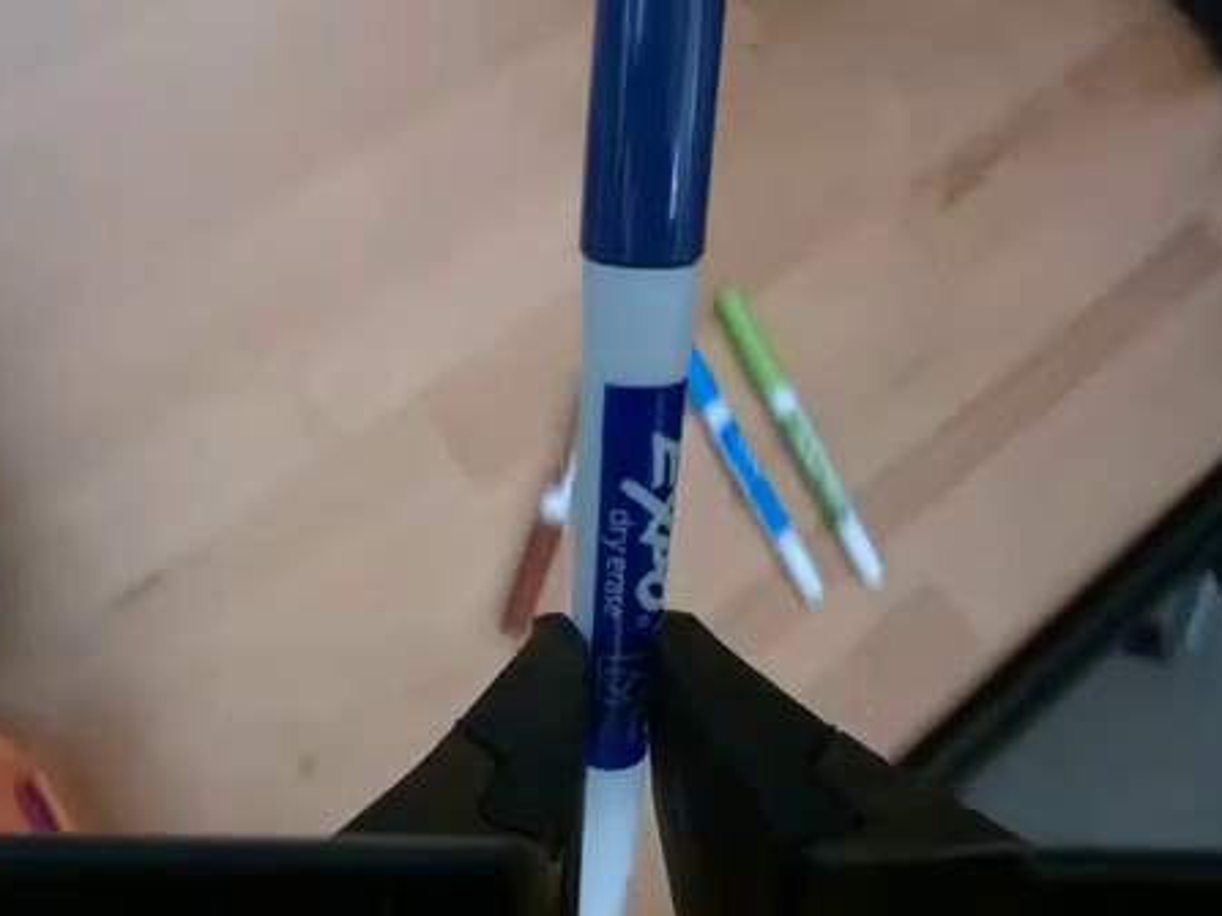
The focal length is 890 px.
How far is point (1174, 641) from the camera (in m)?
0.404
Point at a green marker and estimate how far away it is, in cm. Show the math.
Pixel: (772, 381)
Endpoints: (724, 290), (877, 586)
Size in the image = sqrt((877 - 724)^2 + (586 - 290)^2) = 333 px
Real size ≈ 14.0 cm
Distance from the camera = focal length * real size / size in the image = 890 * 14.0 / 333 = 37.4 cm
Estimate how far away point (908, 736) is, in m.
0.373
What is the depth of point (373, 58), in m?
0.370
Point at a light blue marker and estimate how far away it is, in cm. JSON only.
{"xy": [772, 515], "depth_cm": 36.1}
